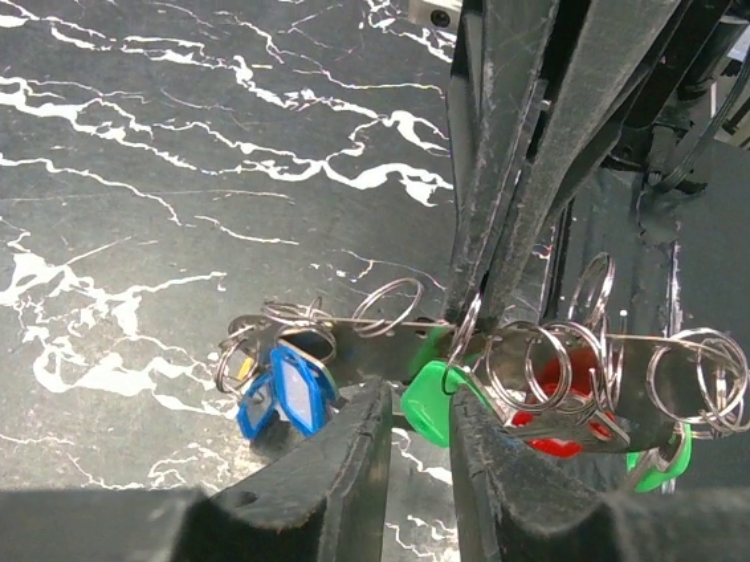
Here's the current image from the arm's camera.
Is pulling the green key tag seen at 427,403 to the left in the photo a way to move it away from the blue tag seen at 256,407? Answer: No.
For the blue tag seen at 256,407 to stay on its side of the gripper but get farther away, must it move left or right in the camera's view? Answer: Left.
